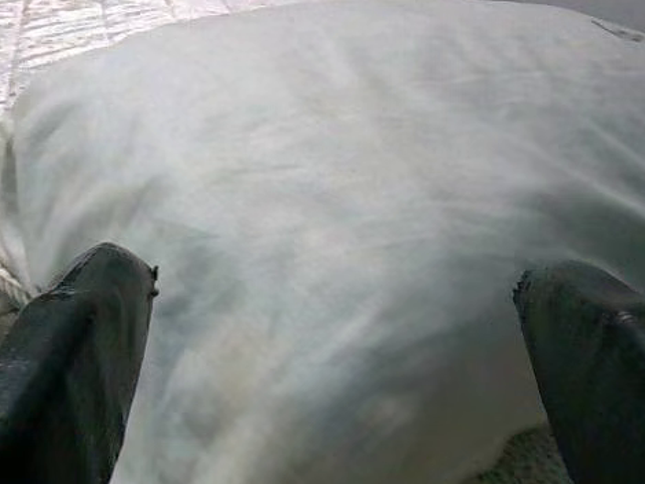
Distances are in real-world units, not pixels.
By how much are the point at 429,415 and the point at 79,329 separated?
0.12 meters

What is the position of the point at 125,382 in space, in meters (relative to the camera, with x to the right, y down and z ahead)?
(-0.030, 0.022, 0.085)

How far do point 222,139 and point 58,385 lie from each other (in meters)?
0.17

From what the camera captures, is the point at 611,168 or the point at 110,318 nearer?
the point at 110,318

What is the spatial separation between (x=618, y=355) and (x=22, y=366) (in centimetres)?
7.2

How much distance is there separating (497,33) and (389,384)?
227 millimetres

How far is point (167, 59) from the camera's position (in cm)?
27.5

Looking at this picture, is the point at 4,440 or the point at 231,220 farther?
the point at 231,220

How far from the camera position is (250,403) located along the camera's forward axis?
0.16m

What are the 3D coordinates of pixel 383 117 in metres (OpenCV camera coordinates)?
(0.023, -0.049, 0.224)

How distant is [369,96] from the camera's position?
0.24 meters

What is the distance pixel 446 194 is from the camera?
0.638 ft

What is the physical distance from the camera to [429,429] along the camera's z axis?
0.541 ft

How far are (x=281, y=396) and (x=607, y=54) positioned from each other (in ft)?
0.95

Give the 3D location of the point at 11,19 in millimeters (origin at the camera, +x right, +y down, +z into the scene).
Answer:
(-372, -266, 663)

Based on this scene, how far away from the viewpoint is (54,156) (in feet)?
0.89

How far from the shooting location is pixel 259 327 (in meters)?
0.17

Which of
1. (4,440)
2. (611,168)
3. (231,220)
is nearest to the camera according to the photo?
(4,440)

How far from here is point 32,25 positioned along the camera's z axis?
65.8 centimetres

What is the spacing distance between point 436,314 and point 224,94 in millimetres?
135

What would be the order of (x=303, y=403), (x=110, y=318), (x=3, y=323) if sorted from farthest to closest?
(x=3, y=323), (x=303, y=403), (x=110, y=318)

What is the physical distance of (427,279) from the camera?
17.0cm
